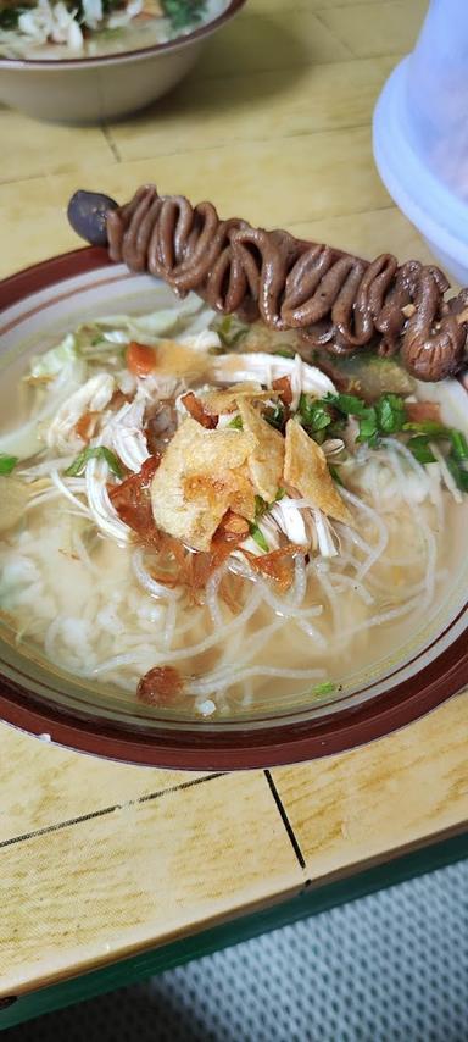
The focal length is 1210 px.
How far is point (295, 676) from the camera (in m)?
0.400
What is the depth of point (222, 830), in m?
0.372
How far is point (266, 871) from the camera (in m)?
0.364
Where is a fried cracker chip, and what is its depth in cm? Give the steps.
Location: (201, 482)
Opposite edges: (178, 538), (224, 430)
Span in pixels = sqrt((224 - 178)^2 + (538 - 430)^2) = 117 px
Real span: about 4.0 cm
Depth = focal length * real span / span in pixels = 1210 * 4.0 / 117 = 41.4 cm
